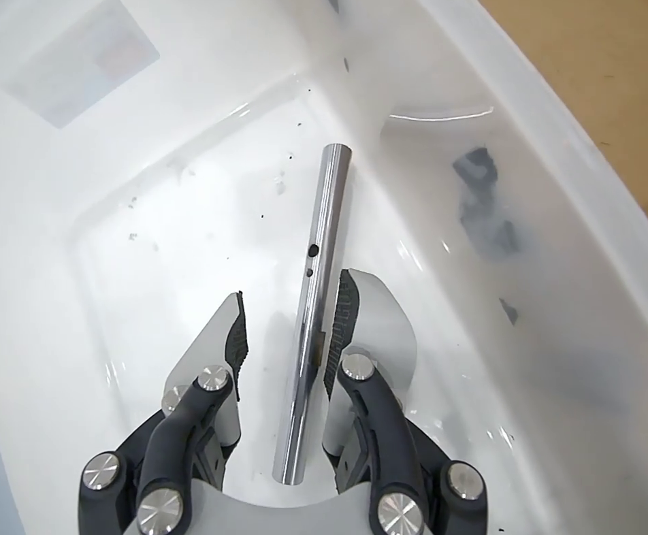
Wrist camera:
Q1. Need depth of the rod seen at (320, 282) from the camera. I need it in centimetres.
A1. Roughly 13.8 cm from the viewpoint.

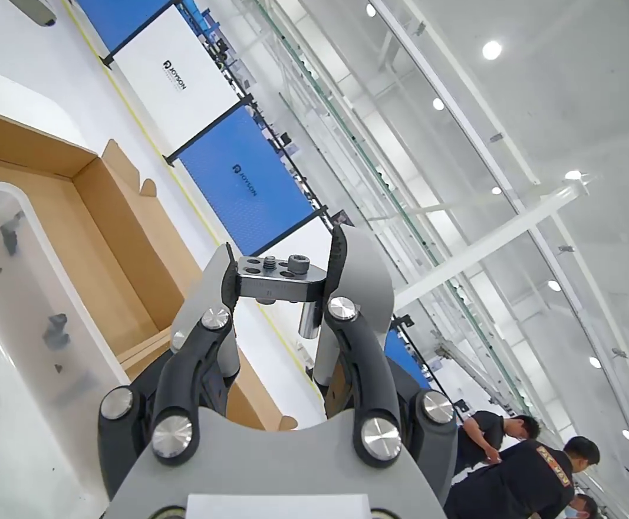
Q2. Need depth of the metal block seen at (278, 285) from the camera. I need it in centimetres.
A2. Roughly 11.4 cm from the viewpoint.

